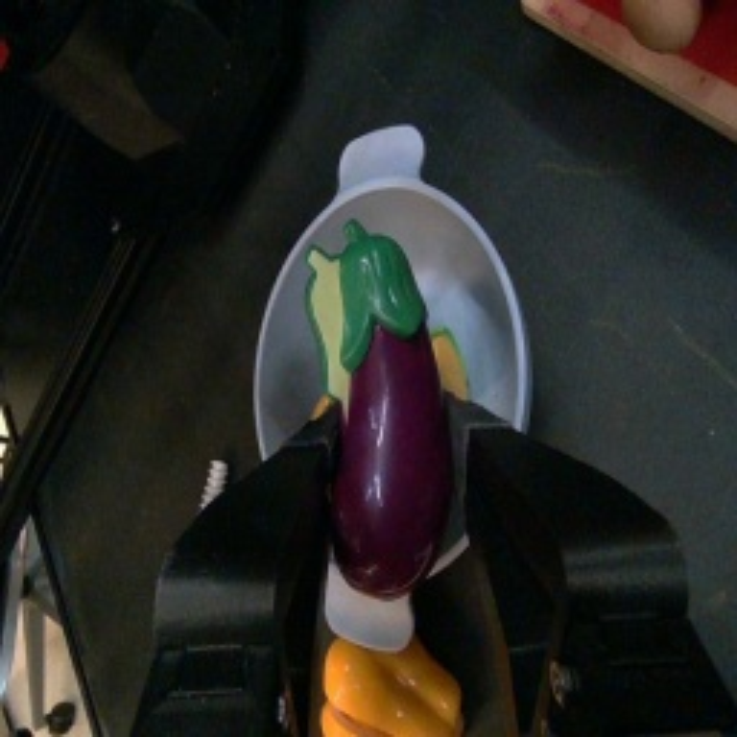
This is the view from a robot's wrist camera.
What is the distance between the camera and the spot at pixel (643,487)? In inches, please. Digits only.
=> 6.8
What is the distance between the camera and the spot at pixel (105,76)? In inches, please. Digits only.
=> 9.5
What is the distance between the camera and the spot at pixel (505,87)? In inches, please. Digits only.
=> 8.8
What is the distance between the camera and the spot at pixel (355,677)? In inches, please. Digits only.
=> 7.2
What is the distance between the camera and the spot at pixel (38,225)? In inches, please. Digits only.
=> 17.4
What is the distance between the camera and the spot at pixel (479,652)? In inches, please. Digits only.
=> 7.8
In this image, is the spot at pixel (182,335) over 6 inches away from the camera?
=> Yes.
